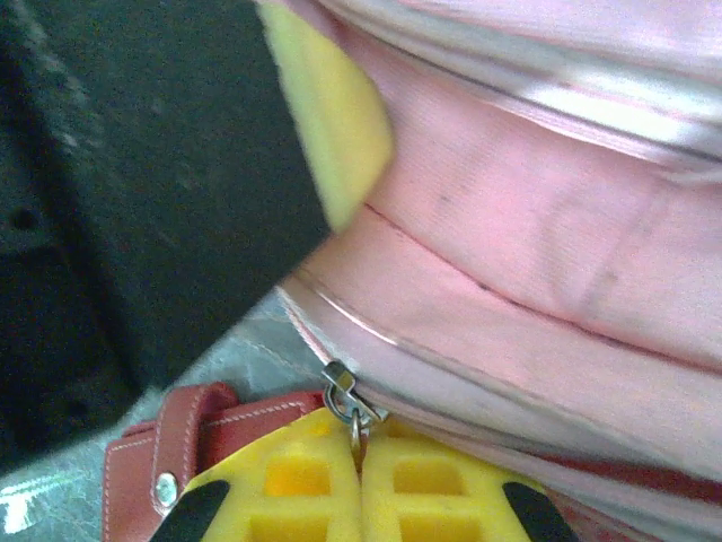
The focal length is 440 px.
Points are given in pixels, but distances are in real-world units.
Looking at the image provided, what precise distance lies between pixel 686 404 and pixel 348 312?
58 mm

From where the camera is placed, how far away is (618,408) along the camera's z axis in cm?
6.9

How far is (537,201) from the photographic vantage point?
0.274 feet

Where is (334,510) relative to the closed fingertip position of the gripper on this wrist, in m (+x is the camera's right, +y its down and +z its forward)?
(-0.004, -0.003, -0.036)

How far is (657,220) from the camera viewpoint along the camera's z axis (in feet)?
0.248

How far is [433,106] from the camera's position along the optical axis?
94mm

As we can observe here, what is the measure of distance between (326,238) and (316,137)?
0.015 m

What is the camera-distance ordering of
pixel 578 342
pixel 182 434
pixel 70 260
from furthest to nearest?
pixel 182 434, pixel 578 342, pixel 70 260

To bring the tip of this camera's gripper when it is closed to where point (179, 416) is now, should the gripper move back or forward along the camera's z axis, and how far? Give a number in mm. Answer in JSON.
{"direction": "forward", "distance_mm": 54}

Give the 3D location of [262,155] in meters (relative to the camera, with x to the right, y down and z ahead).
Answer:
(-0.015, -0.016, 0.062)

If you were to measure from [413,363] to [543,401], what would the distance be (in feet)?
0.075

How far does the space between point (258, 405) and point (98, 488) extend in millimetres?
107

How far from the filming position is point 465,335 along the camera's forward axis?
8.1 cm

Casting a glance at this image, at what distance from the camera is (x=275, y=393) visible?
149mm

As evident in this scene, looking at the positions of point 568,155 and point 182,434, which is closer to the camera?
point 568,155

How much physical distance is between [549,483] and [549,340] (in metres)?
0.024

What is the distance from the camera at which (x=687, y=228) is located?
0.243 ft

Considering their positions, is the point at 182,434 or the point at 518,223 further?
the point at 182,434

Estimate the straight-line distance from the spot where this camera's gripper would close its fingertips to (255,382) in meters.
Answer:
0.072

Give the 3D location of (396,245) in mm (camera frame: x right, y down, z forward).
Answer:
(6, -4, 89)

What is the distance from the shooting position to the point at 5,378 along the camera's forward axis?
0.171 ft

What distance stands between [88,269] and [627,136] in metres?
0.088

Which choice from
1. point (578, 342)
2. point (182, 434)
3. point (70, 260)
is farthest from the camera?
point (182, 434)

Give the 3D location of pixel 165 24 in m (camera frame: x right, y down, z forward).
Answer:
(-0.026, -0.031, 0.056)

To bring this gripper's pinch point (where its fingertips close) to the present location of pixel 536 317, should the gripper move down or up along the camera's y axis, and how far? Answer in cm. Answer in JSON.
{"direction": "up", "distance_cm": 2.6}

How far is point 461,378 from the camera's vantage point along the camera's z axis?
7.8 centimetres

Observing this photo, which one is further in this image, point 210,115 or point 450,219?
point 450,219
